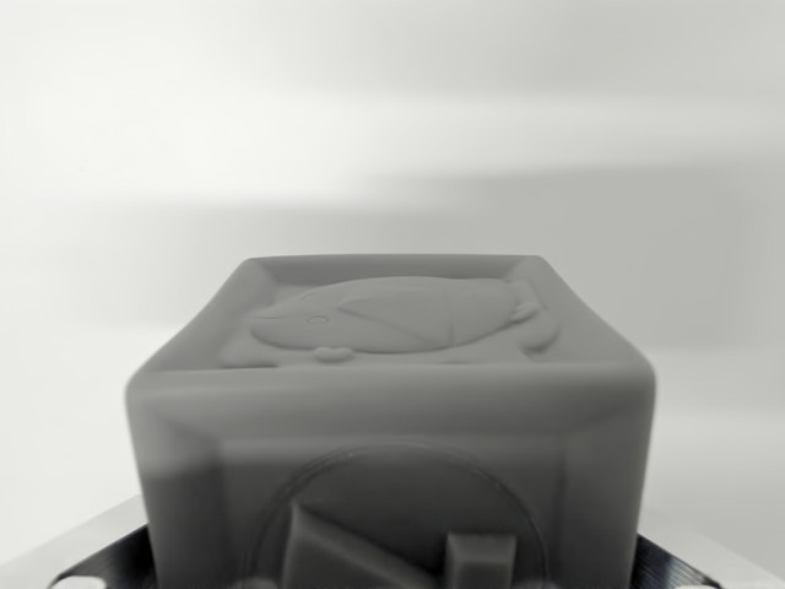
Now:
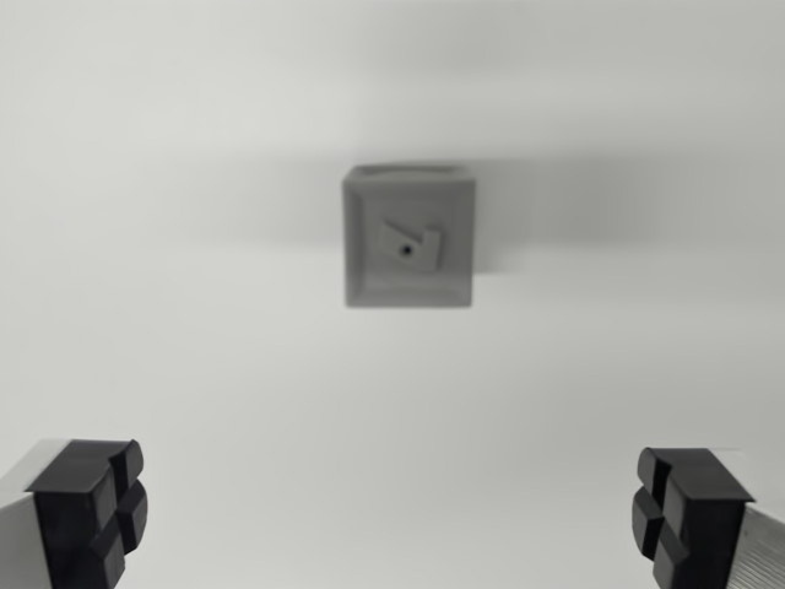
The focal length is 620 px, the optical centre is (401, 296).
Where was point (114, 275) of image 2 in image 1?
out of view
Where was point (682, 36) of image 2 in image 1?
[604, 32]
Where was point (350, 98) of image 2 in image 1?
[88, 112]
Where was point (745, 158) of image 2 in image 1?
[700, 223]
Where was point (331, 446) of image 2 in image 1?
out of view
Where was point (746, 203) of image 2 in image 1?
[701, 288]
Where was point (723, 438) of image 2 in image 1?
out of view
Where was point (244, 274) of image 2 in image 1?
out of view
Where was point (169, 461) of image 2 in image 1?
out of view
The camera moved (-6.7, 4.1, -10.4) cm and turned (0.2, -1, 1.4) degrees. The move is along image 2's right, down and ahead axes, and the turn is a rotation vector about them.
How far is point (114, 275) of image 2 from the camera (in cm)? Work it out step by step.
Match in image 1: out of view, so can't triangulate
Depth by eye ≈ 31.9 cm
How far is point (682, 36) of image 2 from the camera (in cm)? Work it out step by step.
Match in image 1: (604, 32)
Lens distortion: small
Corrected for the turn = (604, 32) rotated by (-0.2, 1, -1.4) degrees = (609, 28)
Shift in x = 609 − 682 = -73 px
Pixels from centre = 609 − 401 = 208 px
Depth = (focal length × move right − pixels from centre × move ahead) ÷ shift = (620 × (-6.7) − 208 × (-10.4)) ÷ (-73) = (-4154 − (-2163.2)) ÷ (-73) = -1990.8 ÷ (-73) = 27.3 cm
